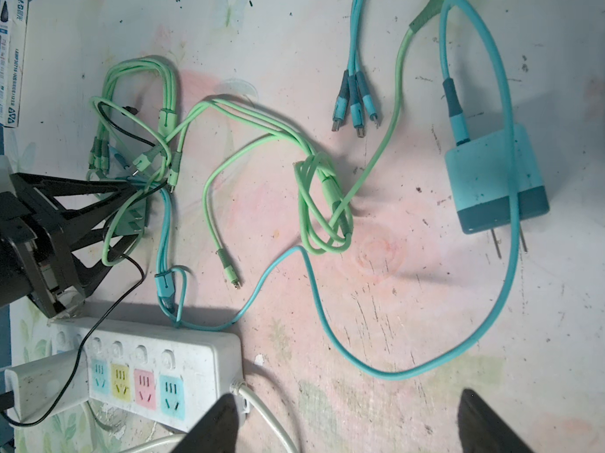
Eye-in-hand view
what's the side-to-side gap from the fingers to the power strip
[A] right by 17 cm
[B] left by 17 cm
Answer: B
